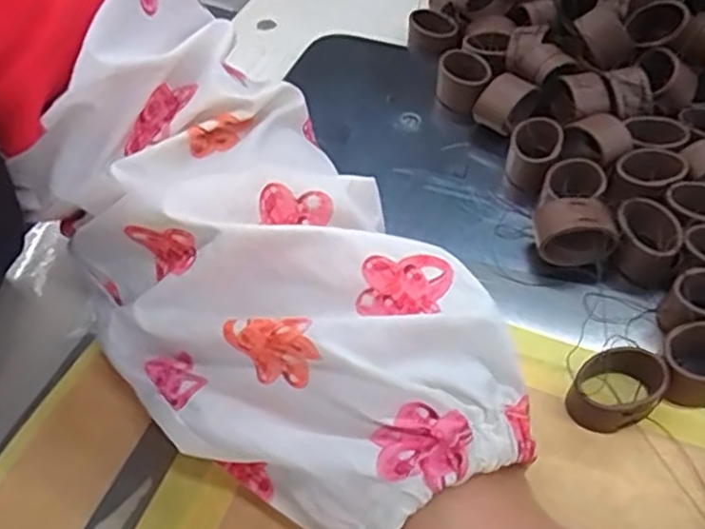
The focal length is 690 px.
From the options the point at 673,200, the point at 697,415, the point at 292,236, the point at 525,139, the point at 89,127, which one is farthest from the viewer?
the point at 525,139

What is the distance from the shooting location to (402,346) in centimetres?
19.0

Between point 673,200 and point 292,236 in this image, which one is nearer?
point 292,236

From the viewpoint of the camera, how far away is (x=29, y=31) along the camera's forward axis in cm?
19.9

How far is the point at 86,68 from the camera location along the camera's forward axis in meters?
0.208

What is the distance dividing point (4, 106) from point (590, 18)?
0.942 feet

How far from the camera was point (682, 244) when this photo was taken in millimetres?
273

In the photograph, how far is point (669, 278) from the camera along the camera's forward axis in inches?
10.73

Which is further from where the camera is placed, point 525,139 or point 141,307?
point 525,139

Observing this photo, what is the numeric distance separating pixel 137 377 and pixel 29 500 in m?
0.053

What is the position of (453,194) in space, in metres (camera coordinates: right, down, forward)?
(0.047, -0.033, 0.321)

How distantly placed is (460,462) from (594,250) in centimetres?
14.7

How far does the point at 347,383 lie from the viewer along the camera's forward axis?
0.602 ft

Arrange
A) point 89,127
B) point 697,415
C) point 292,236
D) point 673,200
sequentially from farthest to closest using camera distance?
point 673,200 → point 697,415 → point 89,127 → point 292,236

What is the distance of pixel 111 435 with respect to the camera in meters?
0.239

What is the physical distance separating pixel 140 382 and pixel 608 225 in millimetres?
188

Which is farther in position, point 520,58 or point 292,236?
point 520,58

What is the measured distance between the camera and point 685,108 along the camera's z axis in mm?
329

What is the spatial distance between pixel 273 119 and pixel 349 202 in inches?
1.82

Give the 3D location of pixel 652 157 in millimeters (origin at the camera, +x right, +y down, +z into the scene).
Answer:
(135, -48, 309)

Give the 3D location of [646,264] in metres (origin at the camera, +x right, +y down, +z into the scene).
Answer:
(0.118, 0.000, 0.276)

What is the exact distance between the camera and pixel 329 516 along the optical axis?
18.4cm

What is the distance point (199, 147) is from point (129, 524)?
0.124 meters
